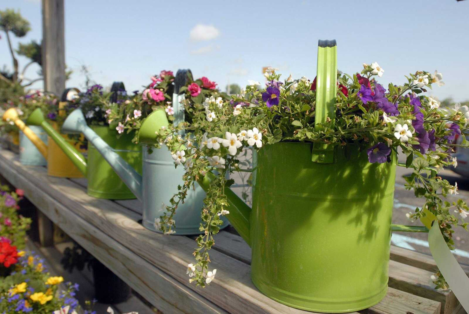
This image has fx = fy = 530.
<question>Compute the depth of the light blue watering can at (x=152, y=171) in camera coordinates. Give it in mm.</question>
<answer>About 974 mm.</answer>
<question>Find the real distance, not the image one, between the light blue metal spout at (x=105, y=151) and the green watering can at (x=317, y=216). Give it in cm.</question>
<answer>Best guess: 52.3 cm.</answer>
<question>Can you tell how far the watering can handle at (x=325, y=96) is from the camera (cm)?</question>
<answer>67.7 cm or so.</answer>
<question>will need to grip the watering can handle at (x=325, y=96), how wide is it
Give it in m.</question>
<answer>Just about 0.025 m.</answer>
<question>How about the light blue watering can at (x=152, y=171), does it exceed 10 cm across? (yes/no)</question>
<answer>yes</answer>
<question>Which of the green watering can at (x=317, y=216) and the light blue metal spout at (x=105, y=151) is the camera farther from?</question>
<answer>The farther one is the light blue metal spout.</answer>
